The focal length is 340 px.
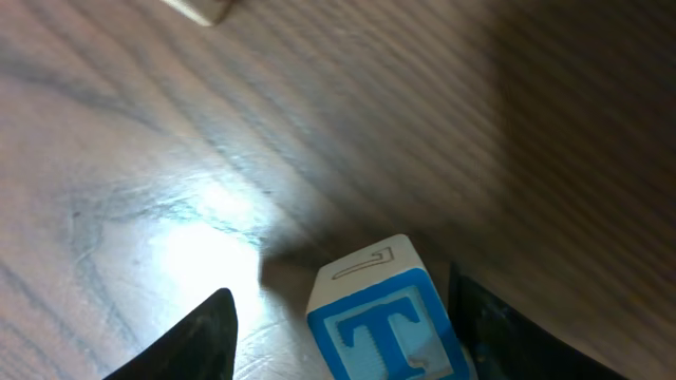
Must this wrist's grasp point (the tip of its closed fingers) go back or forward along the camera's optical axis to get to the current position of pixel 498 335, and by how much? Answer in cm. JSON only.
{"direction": "back", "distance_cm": 2.6}

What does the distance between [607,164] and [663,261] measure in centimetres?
3.4

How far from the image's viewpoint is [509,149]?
10.1 centimetres

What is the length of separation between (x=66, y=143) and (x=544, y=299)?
0.160 metres

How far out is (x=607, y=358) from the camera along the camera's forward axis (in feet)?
0.348

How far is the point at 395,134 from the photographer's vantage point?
4.03 inches

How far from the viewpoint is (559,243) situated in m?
0.103

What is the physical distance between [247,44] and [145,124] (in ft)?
0.134

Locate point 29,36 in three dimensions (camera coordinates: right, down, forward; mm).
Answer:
(-95, -48, 106)

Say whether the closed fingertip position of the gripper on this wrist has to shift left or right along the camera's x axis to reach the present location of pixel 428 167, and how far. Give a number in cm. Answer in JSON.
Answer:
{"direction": "right", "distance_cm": 2.8}

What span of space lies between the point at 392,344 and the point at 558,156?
73 mm

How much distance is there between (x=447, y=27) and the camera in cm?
9.8

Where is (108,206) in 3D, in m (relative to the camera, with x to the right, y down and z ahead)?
(-0.074, 0.006, 0.111)

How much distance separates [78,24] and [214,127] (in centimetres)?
5.3

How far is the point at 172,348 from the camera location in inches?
2.54

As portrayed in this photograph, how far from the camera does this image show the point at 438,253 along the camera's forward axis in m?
0.106

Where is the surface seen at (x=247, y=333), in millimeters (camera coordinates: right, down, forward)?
(-29, 48, 113)

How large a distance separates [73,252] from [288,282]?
7.4cm

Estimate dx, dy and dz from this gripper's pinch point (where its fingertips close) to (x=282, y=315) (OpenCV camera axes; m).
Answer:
(-0.017, 0.007, 0.017)

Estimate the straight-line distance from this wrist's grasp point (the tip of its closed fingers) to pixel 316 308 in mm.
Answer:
19

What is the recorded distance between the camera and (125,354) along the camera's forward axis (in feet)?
0.385

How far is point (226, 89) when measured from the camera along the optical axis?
0.104 metres
